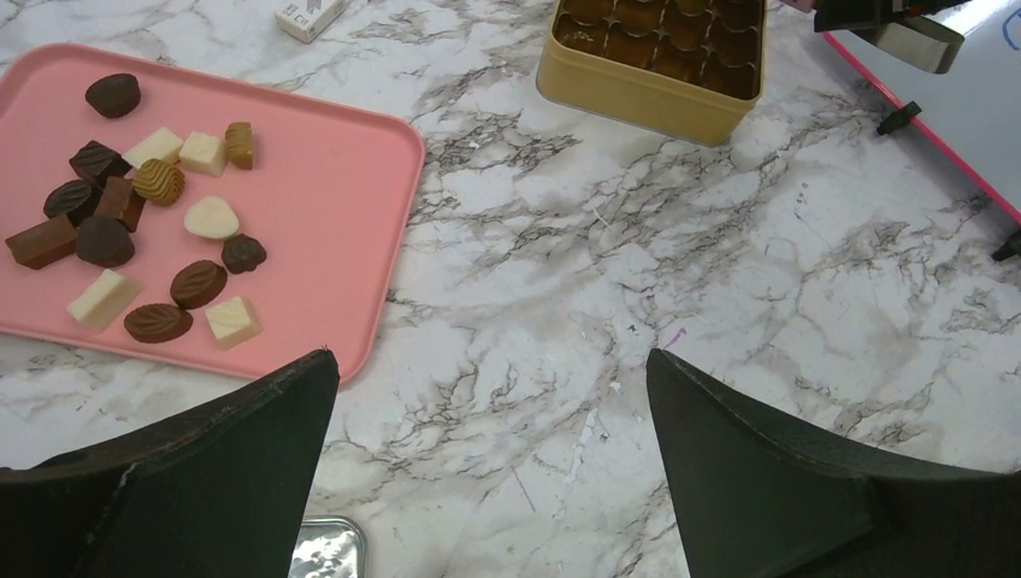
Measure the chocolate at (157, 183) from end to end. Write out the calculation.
Real span ≈ 2.9 cm
Opposite edges: (149, 200), (168, 163)
Span in the image = √((168 - 149)² + (200 - 163)²) = 42 px
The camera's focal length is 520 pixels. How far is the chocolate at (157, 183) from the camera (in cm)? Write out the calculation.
Depth = focal length × real span / span in the image = 520 × 2.9 / 42 = 35.9 cm
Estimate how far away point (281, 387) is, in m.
0.112
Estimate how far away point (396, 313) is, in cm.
36.8
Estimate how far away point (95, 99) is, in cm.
37.2
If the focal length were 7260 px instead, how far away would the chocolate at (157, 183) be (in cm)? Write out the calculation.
Depth = focal length × real span / span in the image = 7260 × 2.9 / 42 = 501.3 cm
